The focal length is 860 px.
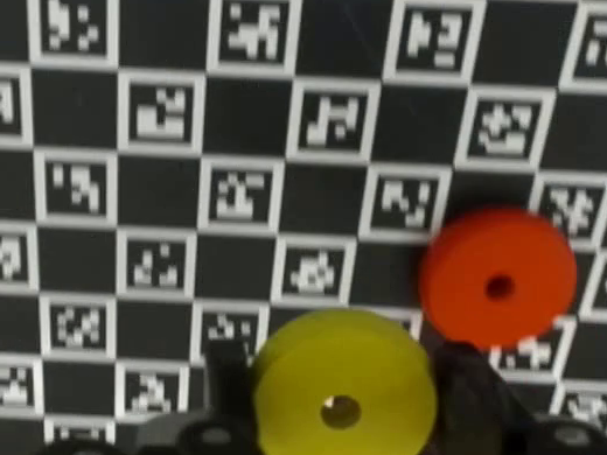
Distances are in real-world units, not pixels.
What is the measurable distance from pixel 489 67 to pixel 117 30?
84 mm

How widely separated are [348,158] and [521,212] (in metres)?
0.043

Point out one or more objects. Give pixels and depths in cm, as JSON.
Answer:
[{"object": "checkerboard", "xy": [186, 158], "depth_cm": 20.3}]

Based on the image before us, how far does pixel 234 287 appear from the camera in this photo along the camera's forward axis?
0.219 meters

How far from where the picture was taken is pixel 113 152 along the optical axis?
0.201 metres

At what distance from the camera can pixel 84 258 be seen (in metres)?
0.211

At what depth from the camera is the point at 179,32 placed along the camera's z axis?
19.1cm

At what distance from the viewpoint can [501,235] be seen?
210 mm

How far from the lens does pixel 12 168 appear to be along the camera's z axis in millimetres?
200

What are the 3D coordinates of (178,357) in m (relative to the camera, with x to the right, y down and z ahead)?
(-0.034, 0.035, 0.226)

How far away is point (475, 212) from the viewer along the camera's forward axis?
214 mm

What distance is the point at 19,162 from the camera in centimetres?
19.9

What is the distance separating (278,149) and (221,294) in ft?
0.135

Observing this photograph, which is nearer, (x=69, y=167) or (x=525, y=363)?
(x=69, y=167)

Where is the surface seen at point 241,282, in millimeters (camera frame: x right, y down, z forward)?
(-16, 14, 219)

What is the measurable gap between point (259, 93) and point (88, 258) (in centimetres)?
6.0

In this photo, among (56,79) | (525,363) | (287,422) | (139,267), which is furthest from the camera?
(525,363)

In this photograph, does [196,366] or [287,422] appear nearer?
[287,422]
